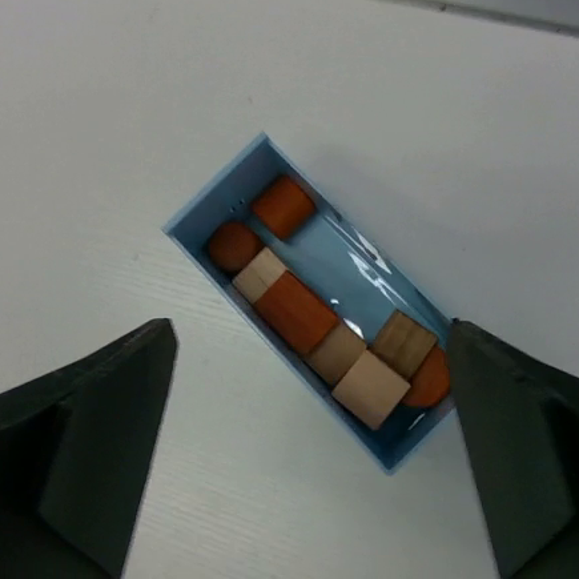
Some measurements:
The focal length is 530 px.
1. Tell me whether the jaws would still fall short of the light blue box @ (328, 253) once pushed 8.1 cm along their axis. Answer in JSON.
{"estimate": true}
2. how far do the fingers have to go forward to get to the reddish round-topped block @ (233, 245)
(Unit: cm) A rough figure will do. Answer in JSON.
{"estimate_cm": 14}
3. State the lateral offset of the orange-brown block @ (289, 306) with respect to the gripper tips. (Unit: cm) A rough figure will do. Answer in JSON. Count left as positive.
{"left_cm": 1}
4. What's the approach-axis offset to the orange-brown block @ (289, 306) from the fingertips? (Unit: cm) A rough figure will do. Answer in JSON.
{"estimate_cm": 10}
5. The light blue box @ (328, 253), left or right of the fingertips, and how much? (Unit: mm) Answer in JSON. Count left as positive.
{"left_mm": -13}
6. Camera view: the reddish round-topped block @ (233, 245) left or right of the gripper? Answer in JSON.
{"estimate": "left"}
